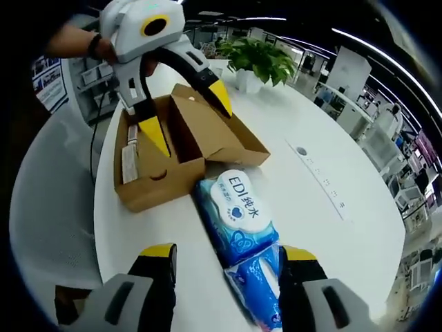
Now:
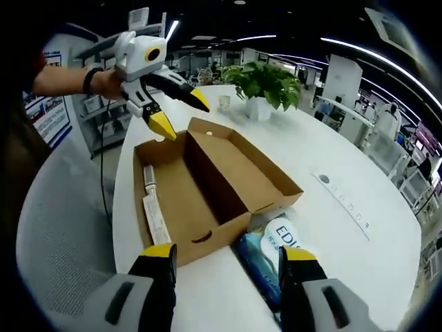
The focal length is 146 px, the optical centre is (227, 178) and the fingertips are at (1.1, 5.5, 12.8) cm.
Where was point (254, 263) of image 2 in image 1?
[206, 209]
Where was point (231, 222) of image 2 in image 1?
[184, 163]
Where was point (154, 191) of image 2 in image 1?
[134, 145]
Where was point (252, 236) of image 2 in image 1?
[206, 182]
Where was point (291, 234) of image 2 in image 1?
[244, 185]
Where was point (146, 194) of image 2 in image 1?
[126, 145]
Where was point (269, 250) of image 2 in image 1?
[218, 195]
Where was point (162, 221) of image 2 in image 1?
[133, 165]
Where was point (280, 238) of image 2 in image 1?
[231, 186]
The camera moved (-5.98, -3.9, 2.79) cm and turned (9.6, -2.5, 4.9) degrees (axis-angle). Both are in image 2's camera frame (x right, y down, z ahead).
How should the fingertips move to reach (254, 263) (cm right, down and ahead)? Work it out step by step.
Match in image 1: (206, 209)
Lens distortion: too large to triangulate
Depth by eye ≈ 19.4 cm
Right of the camera ≈ 4.2 cm
Down from the camera ≈ 13.0 cm
Offset = (right, down, depth) - fingertips = (4.2, 13.0, 19.4) - (1.1, 5.5, 12.8) = (3.1, 7.5, 6.6) cm
Would the fingertips close on that exact spot? no
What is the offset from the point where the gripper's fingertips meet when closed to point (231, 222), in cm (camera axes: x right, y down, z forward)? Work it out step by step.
Match in image 1: (184, 163)
Lens distortion: small
With the camera's turn undone = (184, 163) rotated by (-9.6, 2.5, -4.9) degrees = (191, 191)
Shift in x = 191 - 231 = -40 px
Pixels from centre = 191 - 227 = -36 px
Depth = (focal length × move right - pixels from centre × move ahead) / shift = (146 × (-5.98) - (-36) × 2.79) / (-40) = (-873.08 - (-100.44)) / (-40) = -772.64 / (-40) = 19.3 cm
Right of the camera = (x - centre x) × depth / focal length = (231 - 227) × 19.3 / 146 = 0.5 cm
Down from the camera = (y - centre y) × depth / focal length = (222 - 178) × 19.3 / 146 = 5.8 cm
Offset = (right, down, depth) - fingertips = (0.5, 5.8, 19.3) - (1.1, 5.5, 12.8) = (-0.6, 0.3, 6.5) cm
Would the fingertips close on that exact spot? no
